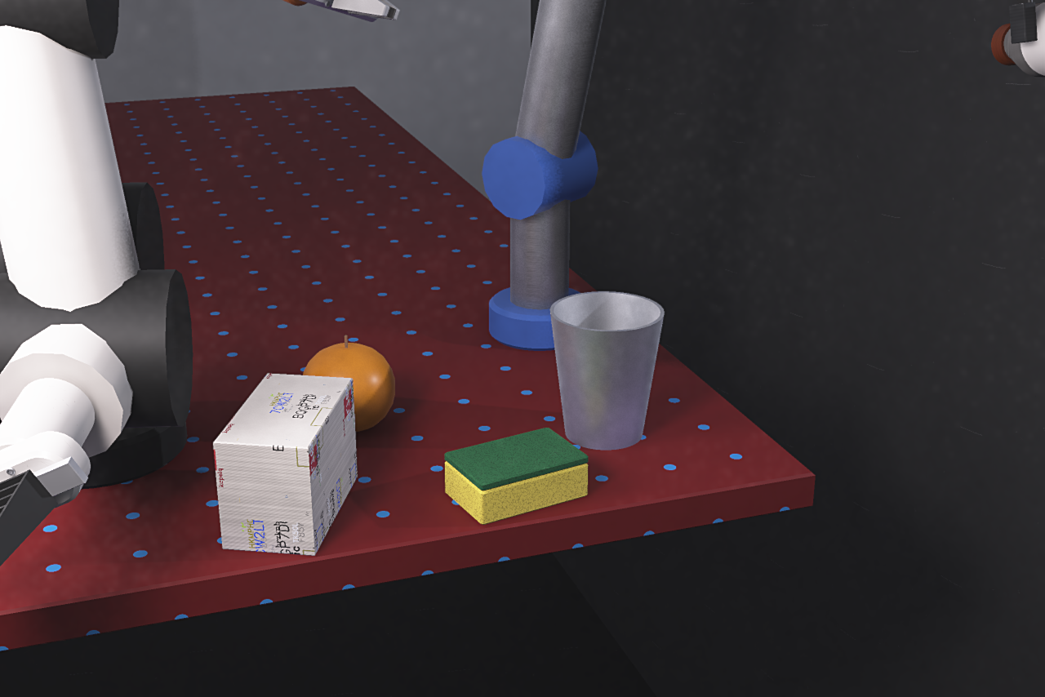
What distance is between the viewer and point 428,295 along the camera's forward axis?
1.445m

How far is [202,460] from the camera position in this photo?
109.3 centimetres

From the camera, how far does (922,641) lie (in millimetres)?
1554

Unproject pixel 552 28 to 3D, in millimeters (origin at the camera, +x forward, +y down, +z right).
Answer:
(1195, -272, 25)

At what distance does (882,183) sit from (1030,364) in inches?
11.39

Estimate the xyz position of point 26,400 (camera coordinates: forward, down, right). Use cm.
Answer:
(86.3, 3.2, -30.5)

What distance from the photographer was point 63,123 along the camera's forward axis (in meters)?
0.893

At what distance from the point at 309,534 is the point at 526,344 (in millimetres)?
399

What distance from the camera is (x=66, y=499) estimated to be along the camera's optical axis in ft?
2.669

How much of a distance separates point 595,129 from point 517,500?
1360mm

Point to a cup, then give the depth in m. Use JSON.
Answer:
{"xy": [605, 365], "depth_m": 1.073}

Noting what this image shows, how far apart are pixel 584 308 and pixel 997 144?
0.471 meters

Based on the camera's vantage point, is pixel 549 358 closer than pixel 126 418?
No

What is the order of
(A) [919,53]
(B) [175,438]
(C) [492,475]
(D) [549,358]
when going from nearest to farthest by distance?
(C) [492,475]
(B) [175,438]
(D) [549,358]
(A) [919,53]

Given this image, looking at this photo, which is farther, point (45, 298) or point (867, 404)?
point (867, 404)

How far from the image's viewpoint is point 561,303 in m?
1.121

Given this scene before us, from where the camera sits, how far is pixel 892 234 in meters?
1.512

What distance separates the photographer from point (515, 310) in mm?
1304
